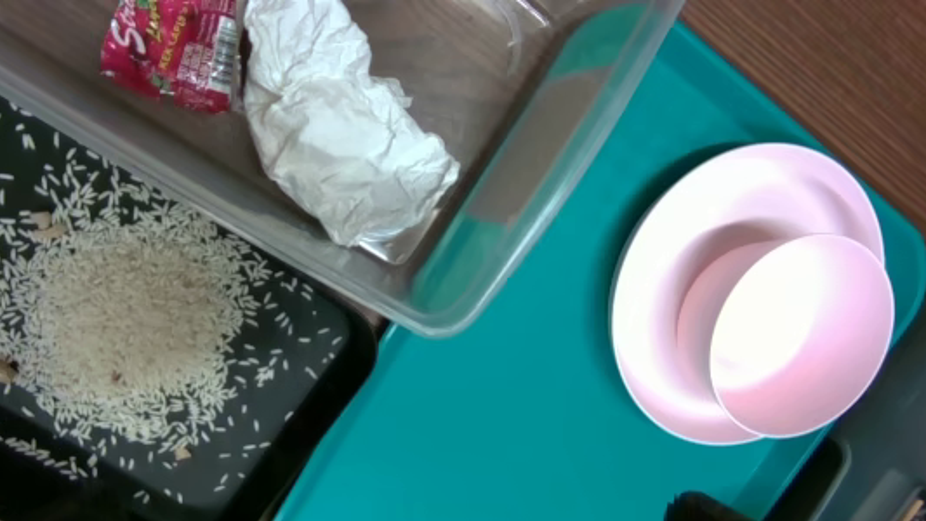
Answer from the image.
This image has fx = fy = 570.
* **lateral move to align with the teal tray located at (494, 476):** 61 millimetres right
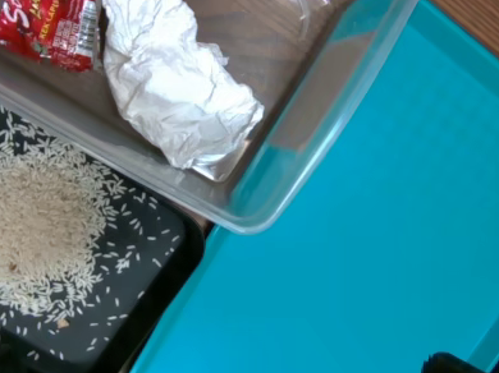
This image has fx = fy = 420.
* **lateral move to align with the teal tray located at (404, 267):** 157 millimetres right
